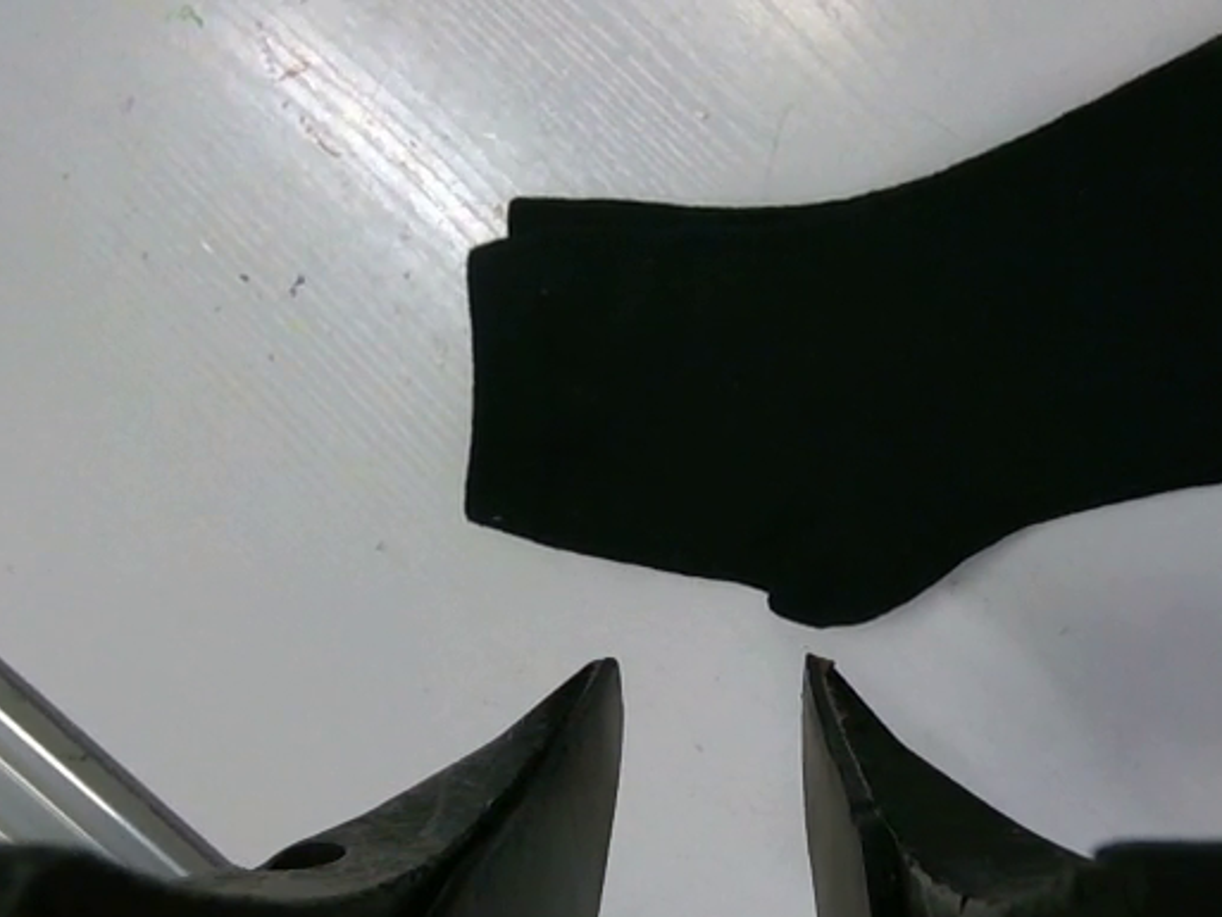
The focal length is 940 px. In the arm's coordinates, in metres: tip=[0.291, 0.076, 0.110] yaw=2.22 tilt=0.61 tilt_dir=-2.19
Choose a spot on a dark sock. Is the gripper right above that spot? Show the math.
Dark sock: pixel (1211, 279)
Going straight down, the gripper lands at: (799, 532)
Offset right in the picture ≈ 0.089 m
Offset up in the picture ≈ 0.061 m
Picture right, in the arm's axes = (cos(yaw), sin(yaw)) = (cos(2.22), sin(2.22)) = (-0.605, 0.797)
Picture up, in the arm's axes = (-sin(yaw), cos(yaw)) = (-0.797, -0.605)
Move = offset right × picture right + offset up × picture up = 0.089 × (-0.605, 0.797) + 0.061 × (-0.797, -0.605) = (-0.102, 0.034) m
New position = tip + move = (0.291, 0.076) + (-0.102, 0.034) = (0.189, 0.110) m
Length of the move = √((-0.102)² + 0.034²) = 0.108 m
Lined up (within 0.02 m)? 0.108 ≥ 0.02, so no
